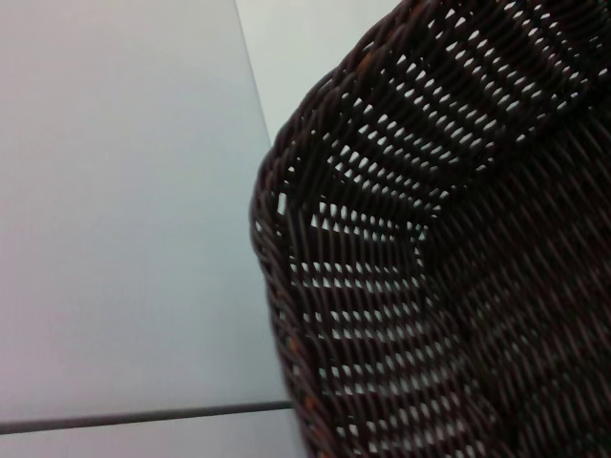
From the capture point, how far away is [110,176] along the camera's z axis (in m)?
0.313

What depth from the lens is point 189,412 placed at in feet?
0.917
